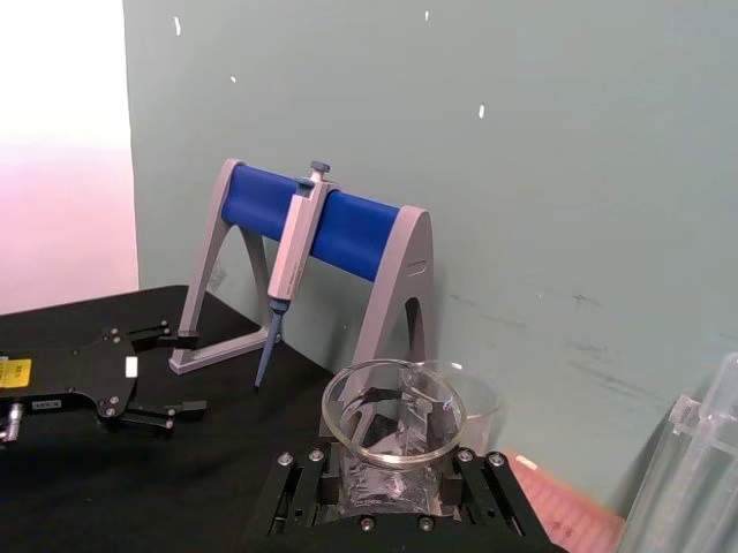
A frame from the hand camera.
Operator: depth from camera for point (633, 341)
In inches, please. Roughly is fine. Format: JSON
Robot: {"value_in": 14}
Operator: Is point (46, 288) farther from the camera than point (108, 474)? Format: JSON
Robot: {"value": true}
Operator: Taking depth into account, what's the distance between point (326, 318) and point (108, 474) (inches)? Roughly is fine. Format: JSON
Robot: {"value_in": 12}
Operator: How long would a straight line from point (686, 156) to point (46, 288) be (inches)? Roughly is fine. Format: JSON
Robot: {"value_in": 44}
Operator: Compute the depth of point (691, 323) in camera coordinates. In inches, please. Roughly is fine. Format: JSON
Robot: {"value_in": 13}
